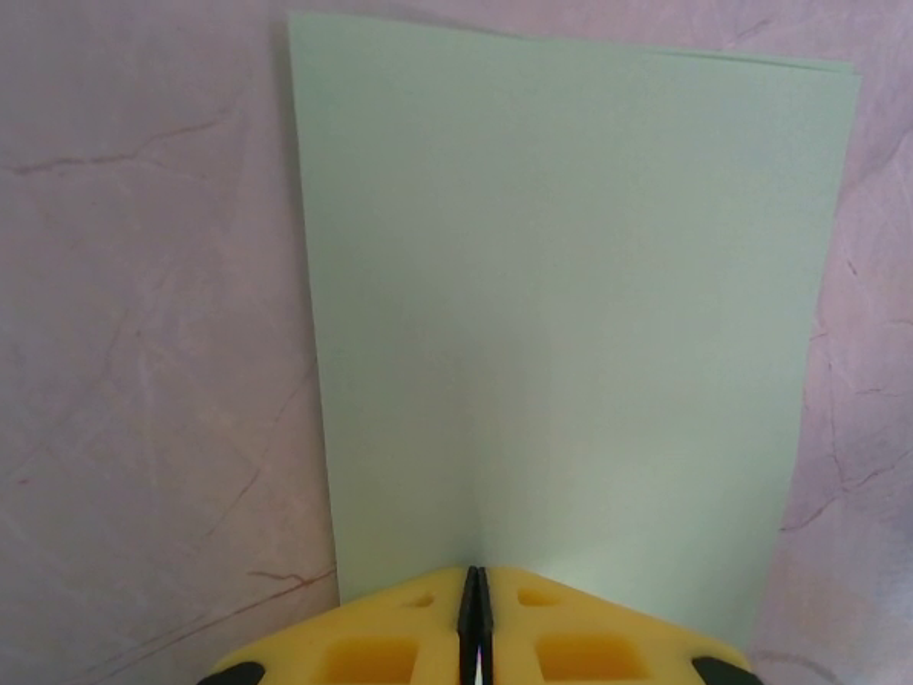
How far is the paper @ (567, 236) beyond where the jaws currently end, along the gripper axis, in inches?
0.5 in

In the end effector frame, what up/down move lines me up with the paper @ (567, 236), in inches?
Up by 2.1 in

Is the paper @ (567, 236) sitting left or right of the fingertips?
Right

